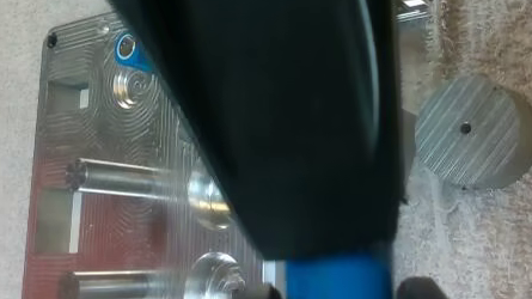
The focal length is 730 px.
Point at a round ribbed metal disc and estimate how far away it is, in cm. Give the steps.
Pixel: (477, 132)
Edges: (424, 107), (531, 163)
Apparent size = sqrt((531 - 424)**2 + (163 - 107)**2) = 121 px
True size ~ 5.3 cm
Depth = focal length * true size / apparent size = 730 * 5.3 / 121 = 32.0 cm
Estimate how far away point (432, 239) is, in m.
0.354
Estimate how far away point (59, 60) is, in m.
0.455
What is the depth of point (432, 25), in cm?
37.4
